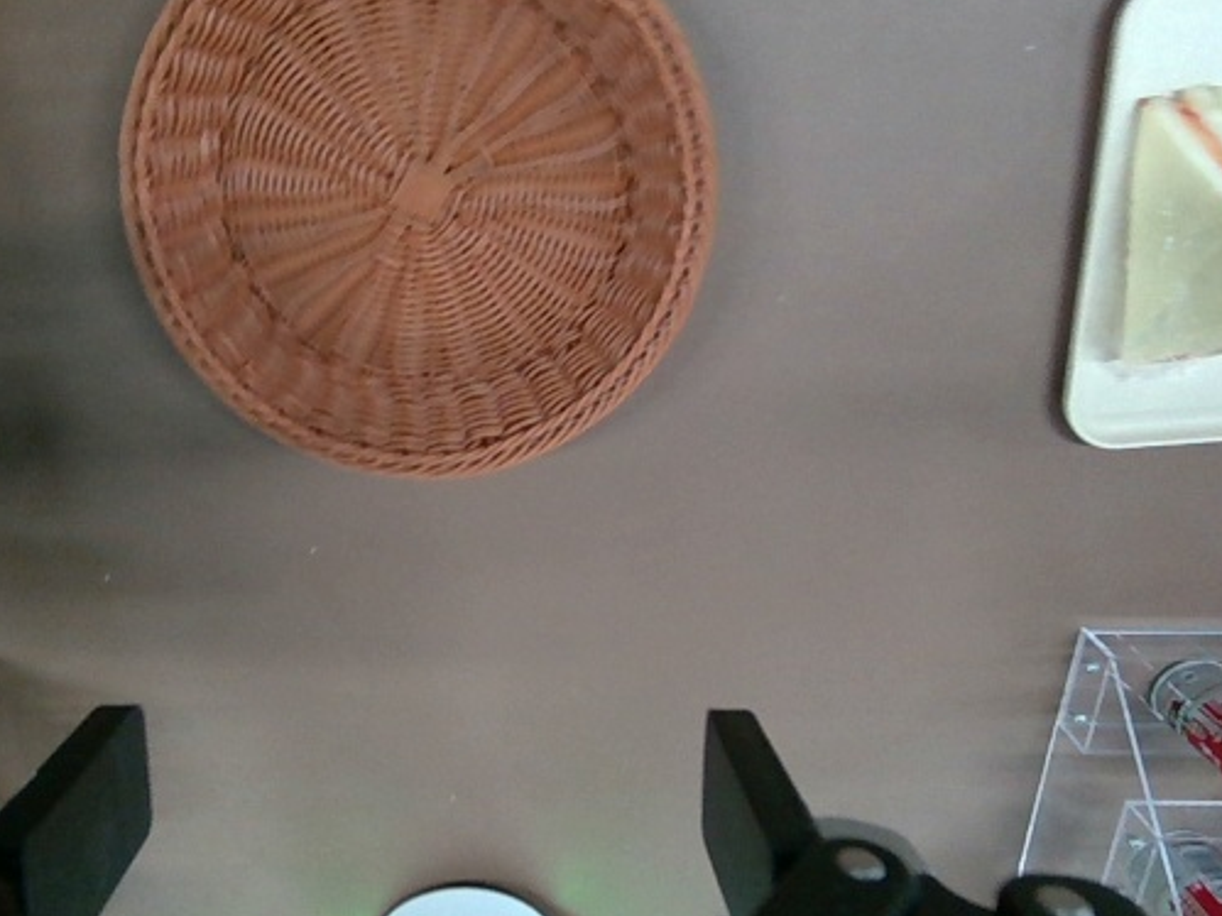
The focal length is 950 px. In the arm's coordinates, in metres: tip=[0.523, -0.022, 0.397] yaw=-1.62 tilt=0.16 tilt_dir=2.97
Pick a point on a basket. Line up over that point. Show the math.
Basket: pixel (419, 206)
Where the gripper would land: (490, 295)
Gap right in the picture ≈ -0.037 m
Gap up in the picture ≈ 0.048 m
Picture right, in the arm's axes = (cos(yaw), sin(yaw)) = (cos(-1.62), sin(-1.62)) = (-0.049, -0.999)
Picture up, in the arm's axes = (-sin(yaw), cos(yaw)) = (0.999, -0.049)
Move = gap right * picture right + gap up * picture up = -0.037 * (-0.049, -0.999) + 0.048 * (0.999, -0.049) = (0.050, 0.035) m
Target = tip + move = (0.523, -0.022) + (0.050, 0.035) = (0.573, 0.013) m
Distance to move = sqrt(0.050^2 + 0.035^2) = 0.061 m
Already lined up (within 0.02 m)? 0.061 >= 0.02, so no
